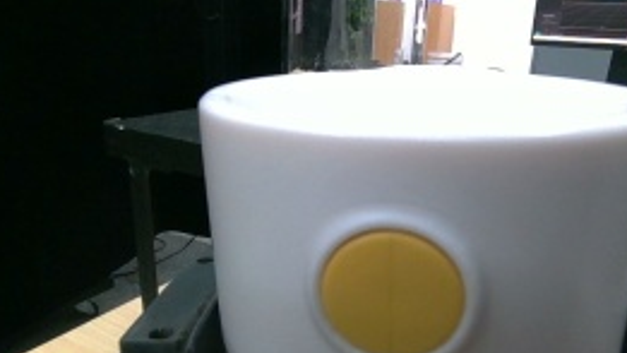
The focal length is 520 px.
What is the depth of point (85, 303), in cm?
151.2
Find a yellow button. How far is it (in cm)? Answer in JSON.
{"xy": [392, 296], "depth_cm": 5.6}
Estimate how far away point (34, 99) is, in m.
1.208
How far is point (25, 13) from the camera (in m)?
1.138
